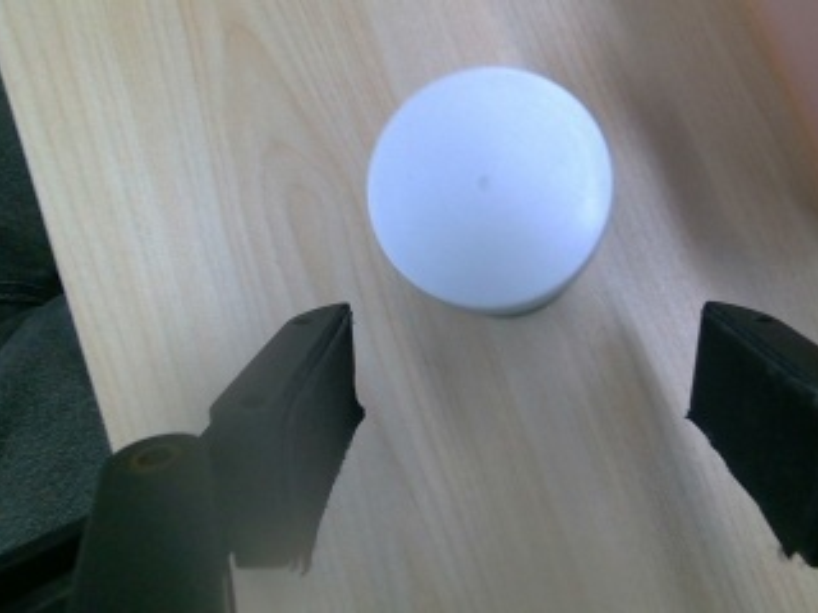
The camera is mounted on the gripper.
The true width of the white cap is 1.5 inches.
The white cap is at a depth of 3.5 inches.
